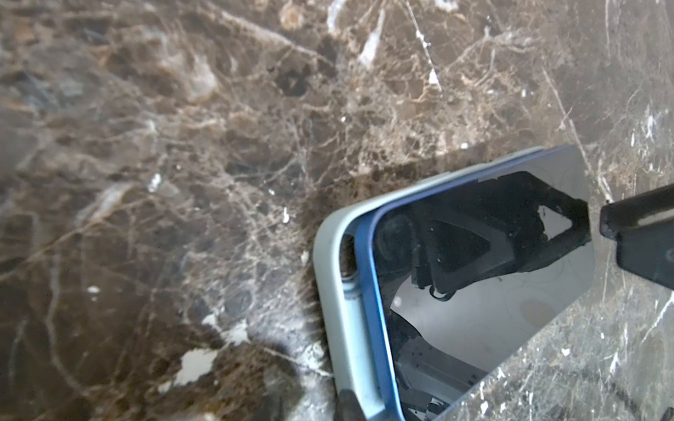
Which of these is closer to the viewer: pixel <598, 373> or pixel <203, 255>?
Pixel <203, 255>.
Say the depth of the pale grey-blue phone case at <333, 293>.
9.9 cm.
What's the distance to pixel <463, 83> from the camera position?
15.7 cm.
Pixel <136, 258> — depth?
7.6 cm.
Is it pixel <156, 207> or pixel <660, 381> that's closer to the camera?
Pixel <156, 207>.
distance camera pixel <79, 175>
7.0 cm.
